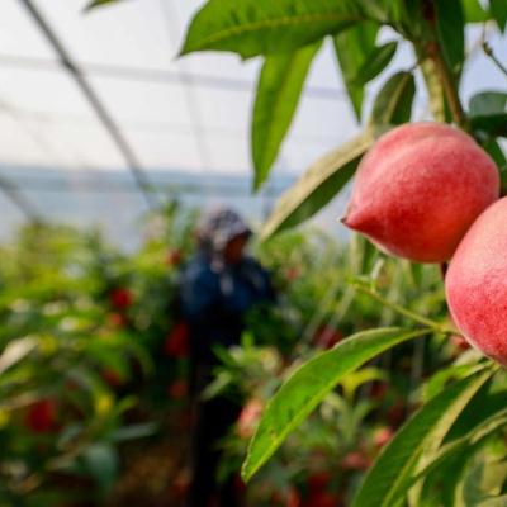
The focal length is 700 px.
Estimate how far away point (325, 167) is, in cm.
28.6
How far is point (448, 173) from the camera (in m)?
0.221
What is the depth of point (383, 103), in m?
0.292
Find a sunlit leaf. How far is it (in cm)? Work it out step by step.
Pixel: (314, 389)
Opposite edges: (241, 472), (394, 327)
Apparent size = sqrt((394 - 241)**2 + (472 - 327)**2) = 211 px
Physical size ~ 7.2 cm
Depth = focal length * physical size / apparent size = 700 * 7.2 / 211 = 23.9 cm
